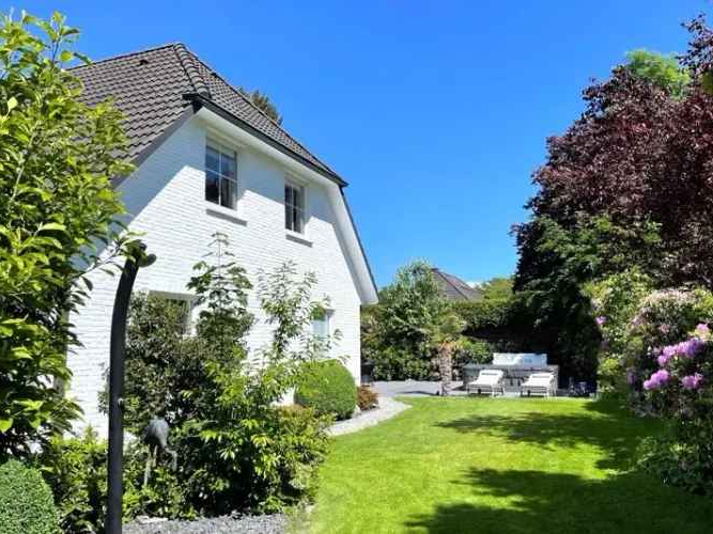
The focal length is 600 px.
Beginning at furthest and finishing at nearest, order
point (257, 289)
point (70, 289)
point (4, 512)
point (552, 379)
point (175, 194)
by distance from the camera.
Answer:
point (552, 379) → point (257, 289) → point (175, 194) → point (70, 289) → point (4, 512)

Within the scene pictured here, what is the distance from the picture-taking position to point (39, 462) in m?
4.62

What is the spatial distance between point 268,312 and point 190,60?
7799 millimetres

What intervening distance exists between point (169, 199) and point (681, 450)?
8.55 m

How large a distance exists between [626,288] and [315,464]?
6392 mm

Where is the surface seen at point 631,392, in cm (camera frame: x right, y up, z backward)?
(409, -187, -890)

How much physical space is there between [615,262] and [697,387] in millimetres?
6408

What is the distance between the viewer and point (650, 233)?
10.5 m

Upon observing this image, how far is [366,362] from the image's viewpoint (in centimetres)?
2779

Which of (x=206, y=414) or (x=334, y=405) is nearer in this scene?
(x=206, y=414)

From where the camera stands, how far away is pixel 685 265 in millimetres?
9366

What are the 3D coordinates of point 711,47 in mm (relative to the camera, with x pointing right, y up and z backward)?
(5884, 3642, -9893)

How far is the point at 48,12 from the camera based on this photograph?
4.90 m

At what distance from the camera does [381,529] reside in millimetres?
6170

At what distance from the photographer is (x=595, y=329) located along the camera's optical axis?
2064cm

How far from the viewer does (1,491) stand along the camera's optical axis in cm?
399

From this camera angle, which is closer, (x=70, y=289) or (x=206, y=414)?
(x=70, y=289)

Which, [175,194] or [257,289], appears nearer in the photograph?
[175,194]

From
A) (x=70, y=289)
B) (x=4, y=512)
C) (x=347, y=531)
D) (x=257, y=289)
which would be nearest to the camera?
(x=4, y=512)

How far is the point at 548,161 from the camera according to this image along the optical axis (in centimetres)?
2439

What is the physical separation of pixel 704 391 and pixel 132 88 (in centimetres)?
1067

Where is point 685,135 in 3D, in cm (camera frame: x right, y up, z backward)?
(512, 205, -929)

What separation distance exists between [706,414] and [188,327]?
644 centimetres
